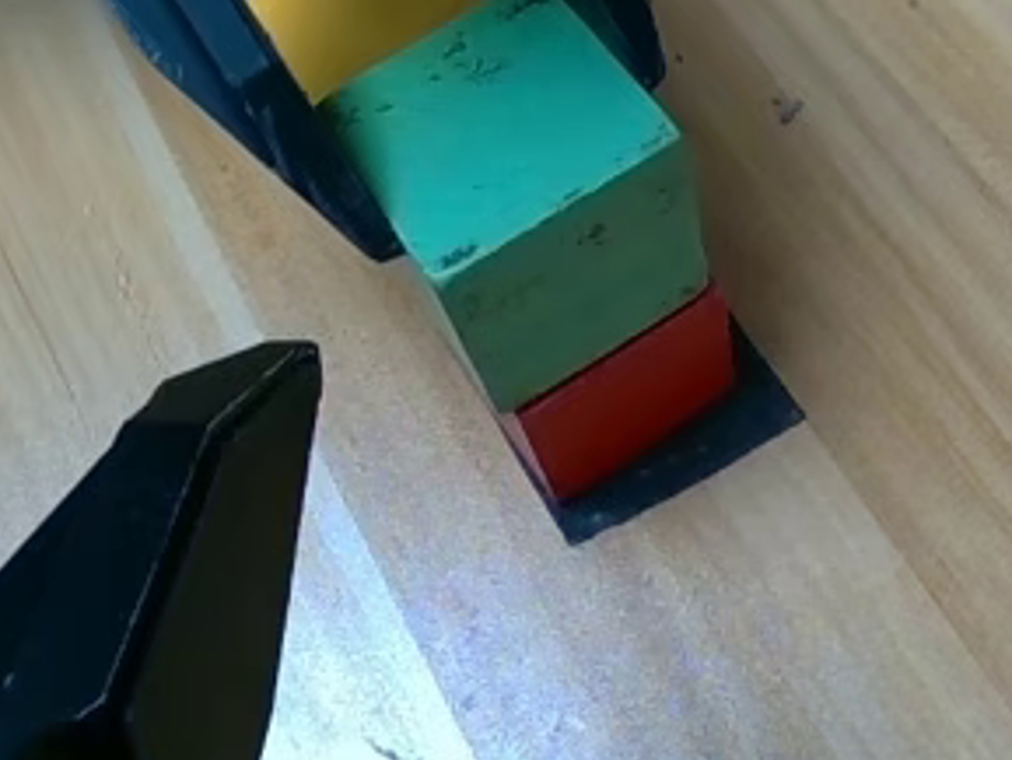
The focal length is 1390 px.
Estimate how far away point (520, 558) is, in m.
0.25
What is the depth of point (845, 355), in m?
0.27
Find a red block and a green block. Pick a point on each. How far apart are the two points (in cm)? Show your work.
Red block: pixel (618, 408), depth ≈ 24.2 cm
Green block: pixel (530, 180), depth ≈ 19.5 cm
Offset across the image ≈ 3.7 cm
Depth offset = 24.2 - 19.5 = 4.7 cm
Total distance = √(offset across the image² + depth offset²) = √(3.7² + 4.7²) = 6.0 cm
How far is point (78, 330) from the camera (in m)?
0.29
